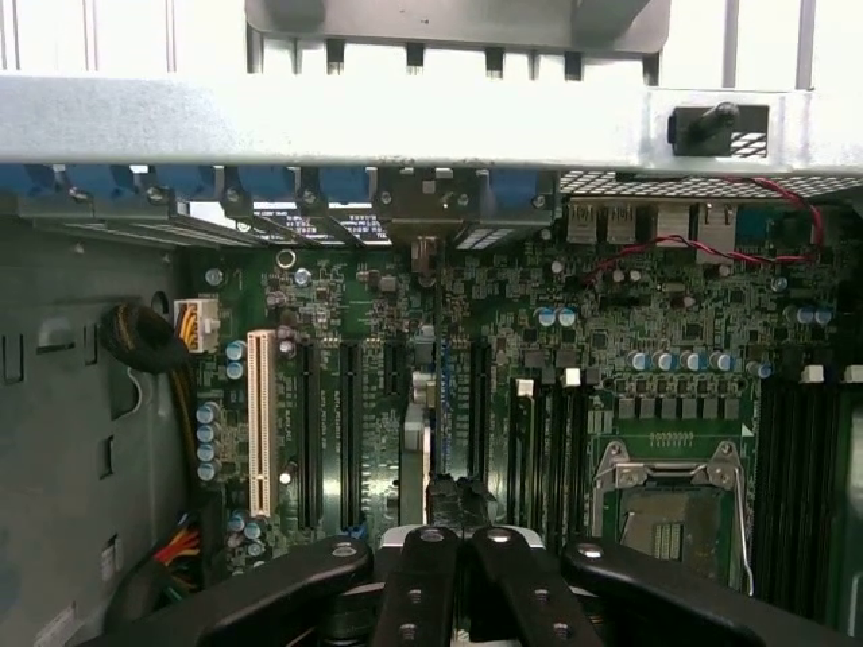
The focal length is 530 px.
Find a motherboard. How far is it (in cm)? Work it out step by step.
Position in the image: (580, 376)
Opposite edges: (197, 385), (760, 397)
Size in pixels = √((760 - 197)² + (397 - 385)²) = 563 px
Physical size ≈ 27.4 cm
Distance from the camera = focal length × physical size / size in pixels = 530 × 27.4 / 563 = 25.8 cm
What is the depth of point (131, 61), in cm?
26.3
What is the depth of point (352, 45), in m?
0.262
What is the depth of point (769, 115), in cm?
10.2
